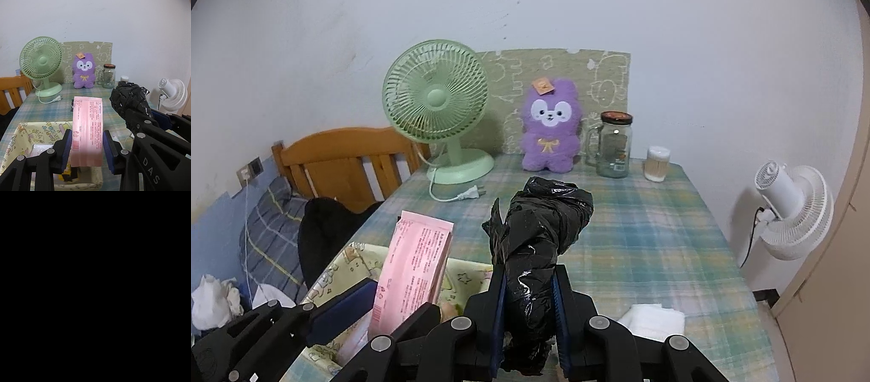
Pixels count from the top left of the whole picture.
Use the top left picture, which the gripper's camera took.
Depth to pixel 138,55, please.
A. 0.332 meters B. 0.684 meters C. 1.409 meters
B

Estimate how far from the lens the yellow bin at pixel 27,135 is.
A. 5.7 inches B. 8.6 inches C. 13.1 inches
B

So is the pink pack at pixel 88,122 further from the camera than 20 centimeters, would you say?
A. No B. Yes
A

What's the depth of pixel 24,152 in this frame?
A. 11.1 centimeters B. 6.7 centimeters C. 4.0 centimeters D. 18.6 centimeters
D

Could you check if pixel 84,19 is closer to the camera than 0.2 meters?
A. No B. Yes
A

